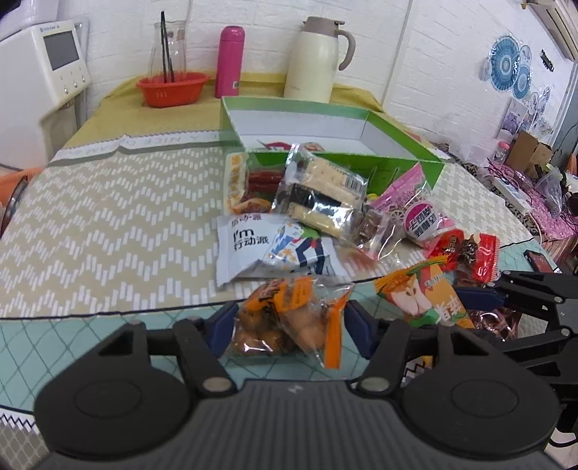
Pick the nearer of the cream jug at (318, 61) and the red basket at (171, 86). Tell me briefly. The red basket is closer.
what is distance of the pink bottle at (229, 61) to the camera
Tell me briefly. Looks like 53.9 cm.
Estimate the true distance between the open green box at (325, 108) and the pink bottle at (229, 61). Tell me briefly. Estimated: 32.0 cm.
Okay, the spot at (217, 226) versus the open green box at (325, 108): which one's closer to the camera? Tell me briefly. It looks like the spot at (217, 226) is nearer.
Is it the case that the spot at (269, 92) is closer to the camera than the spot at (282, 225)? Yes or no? no
